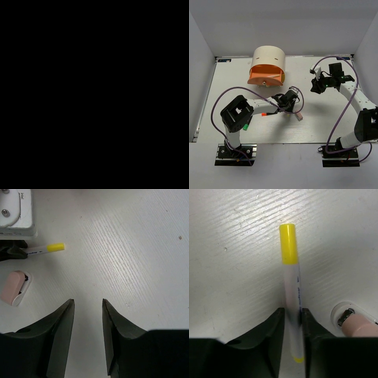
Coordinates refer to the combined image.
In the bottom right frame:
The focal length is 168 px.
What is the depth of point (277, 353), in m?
0.089
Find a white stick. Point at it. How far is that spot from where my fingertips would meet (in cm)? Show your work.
Where the fingertips would meet: at (292, 311), depth ≈ 14.9 cm
White stick: at (292, 282), depth ≈ 14.2 cm
Forward = object depth − fingertip depth = 14.2 − 14.9 = -0.7 cm
Right of the fingertips ≈ 0.0 cm
Down from the fingertips ≈ -2.5 cm
Distance = √(forward² + right² + down²) = √((-0.7)² + 0.0² + (-2.5)²) = 2.6 cm
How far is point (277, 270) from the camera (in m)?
0.141
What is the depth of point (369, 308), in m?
0.159
